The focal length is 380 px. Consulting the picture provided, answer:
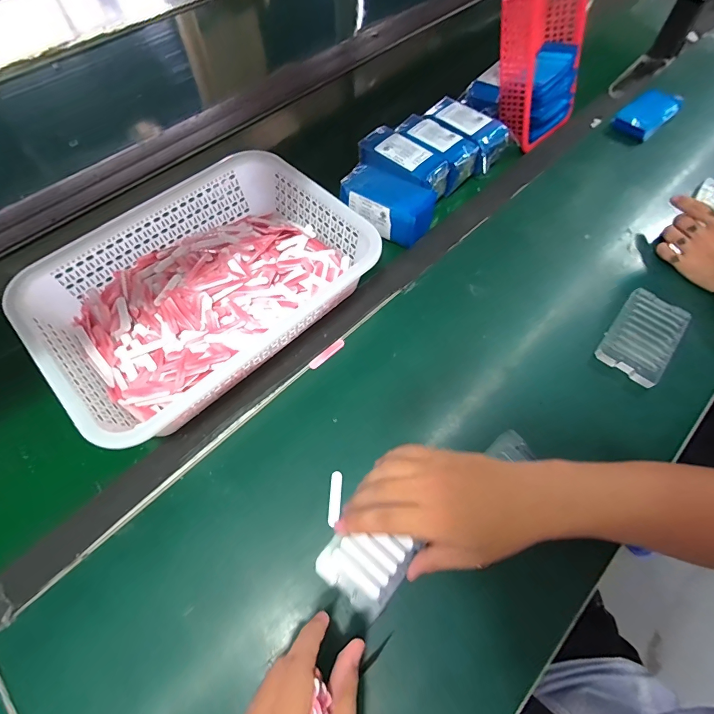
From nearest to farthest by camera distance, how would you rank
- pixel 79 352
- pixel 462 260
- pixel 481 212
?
pixel 79 352, pixel 462 260, pixel 481 212

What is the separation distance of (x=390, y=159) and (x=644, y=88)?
567mm

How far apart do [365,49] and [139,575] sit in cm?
169.9

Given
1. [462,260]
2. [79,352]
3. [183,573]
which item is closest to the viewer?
[183,573]

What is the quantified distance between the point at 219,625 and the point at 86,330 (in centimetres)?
35.5

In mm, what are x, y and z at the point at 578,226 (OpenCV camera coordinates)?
(324, -191, 552)

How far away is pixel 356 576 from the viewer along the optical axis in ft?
1.072

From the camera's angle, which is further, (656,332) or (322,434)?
(656,332)

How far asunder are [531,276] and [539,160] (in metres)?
0.252

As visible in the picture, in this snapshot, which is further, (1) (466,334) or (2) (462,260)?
(2) (462,260)

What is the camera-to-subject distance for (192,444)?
1.309 feet

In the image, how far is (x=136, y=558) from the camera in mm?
354

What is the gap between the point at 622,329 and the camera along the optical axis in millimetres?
461

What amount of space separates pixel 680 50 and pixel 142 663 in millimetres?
1314

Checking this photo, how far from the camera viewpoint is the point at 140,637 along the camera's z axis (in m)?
0.330

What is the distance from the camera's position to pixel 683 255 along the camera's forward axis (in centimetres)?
50.3

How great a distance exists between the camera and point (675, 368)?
439 mm

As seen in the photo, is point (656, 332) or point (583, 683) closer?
point (583, 683)

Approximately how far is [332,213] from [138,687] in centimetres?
50.3

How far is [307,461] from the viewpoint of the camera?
39.9 centimetres

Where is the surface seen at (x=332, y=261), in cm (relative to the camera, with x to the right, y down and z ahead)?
(-3.2, -12.4, 49.0)

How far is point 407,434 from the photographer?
409 millimetres

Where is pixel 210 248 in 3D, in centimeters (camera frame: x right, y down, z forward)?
(-19.2, -14.2, 49.5)
